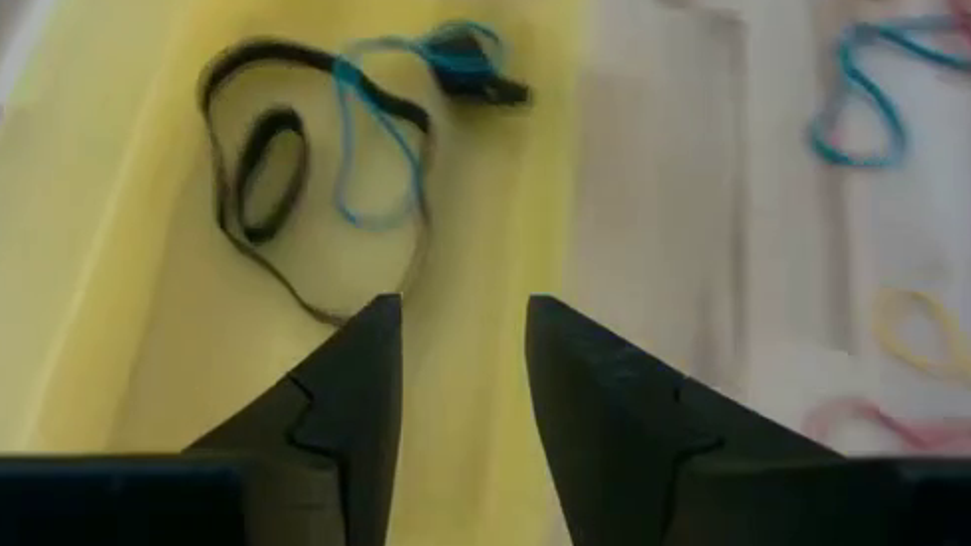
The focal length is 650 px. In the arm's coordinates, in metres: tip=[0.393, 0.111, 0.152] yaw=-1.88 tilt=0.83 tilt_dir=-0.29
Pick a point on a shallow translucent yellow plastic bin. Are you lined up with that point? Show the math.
Shallow translucent yellow plastic bin: at (100, 332)
Going straight down, the gripper lands at: (443, 441)
Gap right in the image: about -0.132 m
Gap up in the image: about 0.039 m
Image right, in the arm's axes = (cos(yaw), sin(yaw)) = (cos(-1.88), sin(-1.88)) = (-0.304, -0.953)
Image up, in the arm's axes = (-sin(yaw), cos(yaw)) = (0.953, -0.304)
Move = gap right * image right + gap up * image up = -0.132 * (-0.304, -0.953) + 0.039 * (0.953, -0.304) = (0.077, 0.114) m
New position = tip + move = (0.393, 0.111) + (0.077, 0.114) = (0.470, 0.225) m
Length of the move = sqrt(0.077^2 + 0.114^2) = 0.138 m
Lined up (within 0.02 m)? 0.138 >= 0.02, so no
